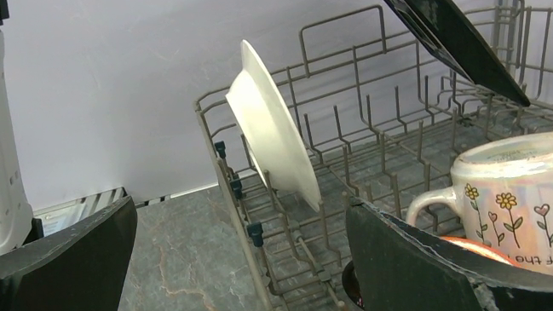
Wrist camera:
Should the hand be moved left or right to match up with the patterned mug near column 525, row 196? Right.
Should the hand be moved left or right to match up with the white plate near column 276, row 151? Right.
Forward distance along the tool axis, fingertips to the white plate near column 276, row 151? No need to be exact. 6 inches.
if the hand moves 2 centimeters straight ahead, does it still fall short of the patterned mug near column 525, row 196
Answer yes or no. Yes.
